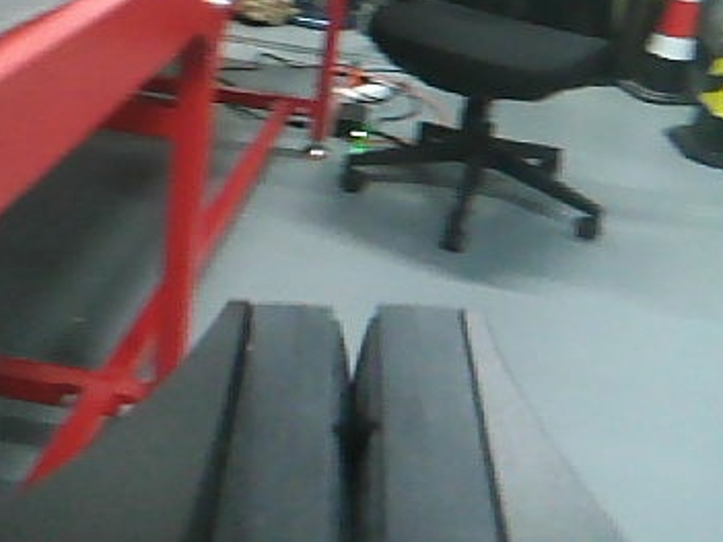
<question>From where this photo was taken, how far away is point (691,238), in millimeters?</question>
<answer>approximately 2525 mm</answer>
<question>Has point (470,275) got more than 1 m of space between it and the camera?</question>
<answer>yep</answer>
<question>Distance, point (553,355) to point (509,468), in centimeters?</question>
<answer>approximately 191.9 cm</answer>
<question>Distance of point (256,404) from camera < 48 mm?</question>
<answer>nope</answer>
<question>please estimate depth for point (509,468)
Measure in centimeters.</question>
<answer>approximately 9.4 cm</answer>
